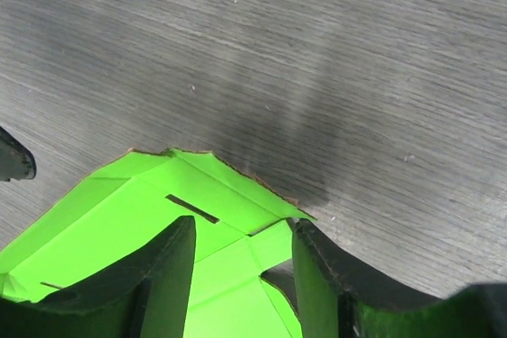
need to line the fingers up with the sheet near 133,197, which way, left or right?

left

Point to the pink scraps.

I can't find the pink scraps in this picture.

